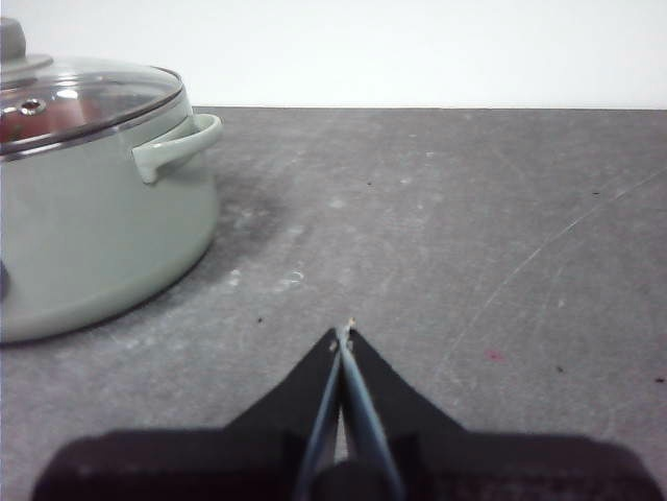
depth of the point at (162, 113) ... 32 cm
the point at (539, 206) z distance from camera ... 44 cm
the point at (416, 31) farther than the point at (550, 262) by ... 33 cm
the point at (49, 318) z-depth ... 30 cm
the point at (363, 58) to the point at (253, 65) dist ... 19 cm
